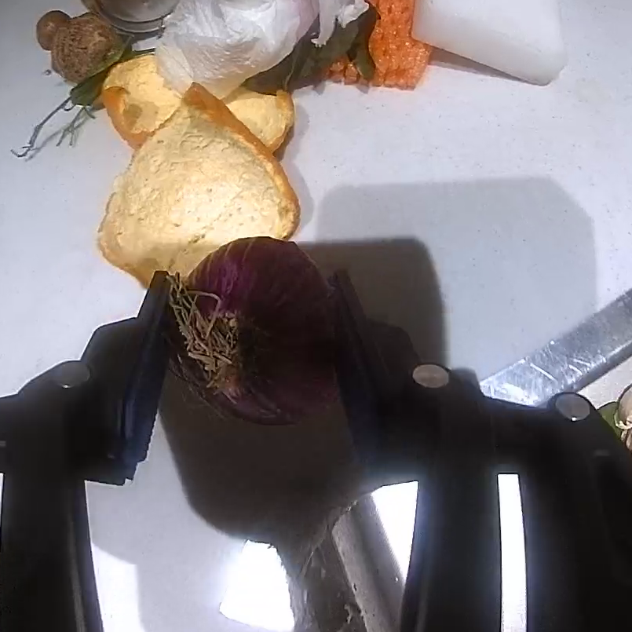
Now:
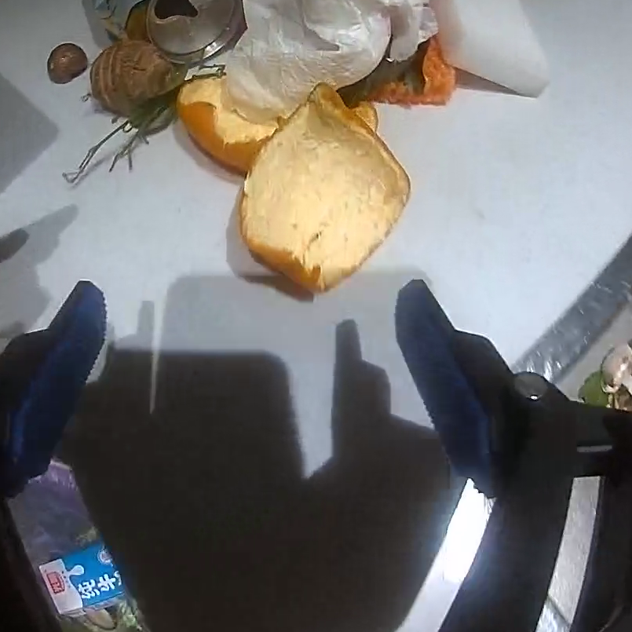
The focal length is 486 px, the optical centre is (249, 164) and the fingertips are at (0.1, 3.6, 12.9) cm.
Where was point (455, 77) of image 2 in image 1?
[427, 57]
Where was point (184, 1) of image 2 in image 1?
out of view
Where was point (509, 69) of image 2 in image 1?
[502, 50]
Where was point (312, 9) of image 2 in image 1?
out of view
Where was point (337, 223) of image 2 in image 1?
[225, 228]
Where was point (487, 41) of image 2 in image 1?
[475, 14]
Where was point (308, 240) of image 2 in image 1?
[187, 242]
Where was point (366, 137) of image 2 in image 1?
[244, 144]
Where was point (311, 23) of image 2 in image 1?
[222, 1]
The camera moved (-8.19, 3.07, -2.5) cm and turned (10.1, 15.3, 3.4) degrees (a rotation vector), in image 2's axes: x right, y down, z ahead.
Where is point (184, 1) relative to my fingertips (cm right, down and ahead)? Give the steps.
Same point in image 1: out of view, so can't triangulate
Depth ≈ 22.3 cm
Right of the camera ≈ -3.1 cm
Down from the camera ≈ -7.8 cm
Offset = (right, down, depth) − fingertips = (-3.1, -7.8, 22.3) − (0.1, 3.6, 12.9) = (-3.2, -11.4, 9.4) cm
Between the fingers? no
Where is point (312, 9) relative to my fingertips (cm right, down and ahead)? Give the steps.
Same point in image 1: out of view, so can't triangulate
Depth ≈ 18.5 cm
Right of the camera ≈ 2.5 cm
Down from the camera ≈ -6.2 cm
Offset = (right, down, depth) − fingertips = (2.5, -6.2, 18.5) − (0.1, 3.6, 12.9) = (2.4, -9.8, 5.6) cm
Between the fingers? no
